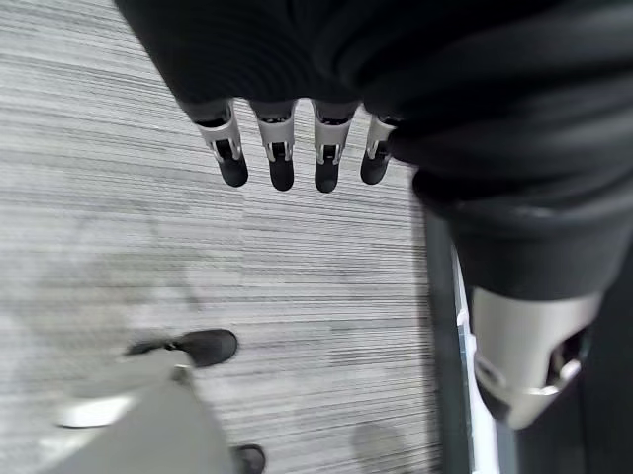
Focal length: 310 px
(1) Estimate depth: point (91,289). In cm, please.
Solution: about 53.9 cm
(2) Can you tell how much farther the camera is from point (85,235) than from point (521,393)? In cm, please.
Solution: about 48.5 cm
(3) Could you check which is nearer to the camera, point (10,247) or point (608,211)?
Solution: point (608,211)
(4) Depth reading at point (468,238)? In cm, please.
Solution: about 5.8 cm
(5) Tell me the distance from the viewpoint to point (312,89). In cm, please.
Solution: about 7.8 cm
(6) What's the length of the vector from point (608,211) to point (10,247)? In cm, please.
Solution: about 72.3 cm
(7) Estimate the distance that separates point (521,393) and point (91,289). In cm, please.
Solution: about 65.0 cm
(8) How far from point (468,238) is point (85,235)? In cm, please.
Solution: about 66.3 cm
